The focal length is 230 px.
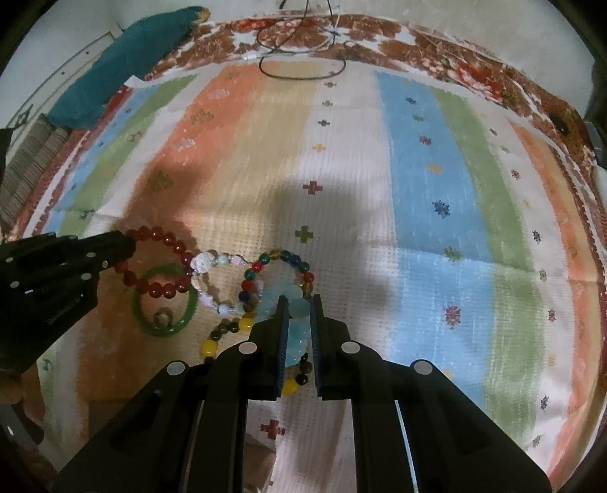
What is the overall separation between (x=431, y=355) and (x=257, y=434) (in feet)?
0.52

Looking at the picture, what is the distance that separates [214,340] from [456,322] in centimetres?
21.1

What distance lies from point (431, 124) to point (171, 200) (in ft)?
1.23

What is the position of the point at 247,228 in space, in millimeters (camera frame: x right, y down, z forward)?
(-52, -19, 213)

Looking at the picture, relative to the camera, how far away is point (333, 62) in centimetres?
36.8

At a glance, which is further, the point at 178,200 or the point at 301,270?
the point at 178,200

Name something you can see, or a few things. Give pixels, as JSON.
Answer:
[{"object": "multicoloured bead bracelet", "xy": [280, 265]}, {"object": "pale blue bead bracelet", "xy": [296, 322]}, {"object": "green bangle", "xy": [166, 299]}]

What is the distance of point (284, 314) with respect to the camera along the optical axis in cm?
10.6

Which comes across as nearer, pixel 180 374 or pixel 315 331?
pixel 180 374

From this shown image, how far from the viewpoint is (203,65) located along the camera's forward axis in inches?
15.94

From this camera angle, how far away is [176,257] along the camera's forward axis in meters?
0.20

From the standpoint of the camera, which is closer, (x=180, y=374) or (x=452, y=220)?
(x=180, y=374)

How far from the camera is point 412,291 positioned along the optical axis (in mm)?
182

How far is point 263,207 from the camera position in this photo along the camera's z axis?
223 millimetres

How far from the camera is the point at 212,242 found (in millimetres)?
210

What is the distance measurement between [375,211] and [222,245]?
14.9cm

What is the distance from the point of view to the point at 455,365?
154 millimetres

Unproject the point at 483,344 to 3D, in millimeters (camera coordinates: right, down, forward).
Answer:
(172, 91, 158)
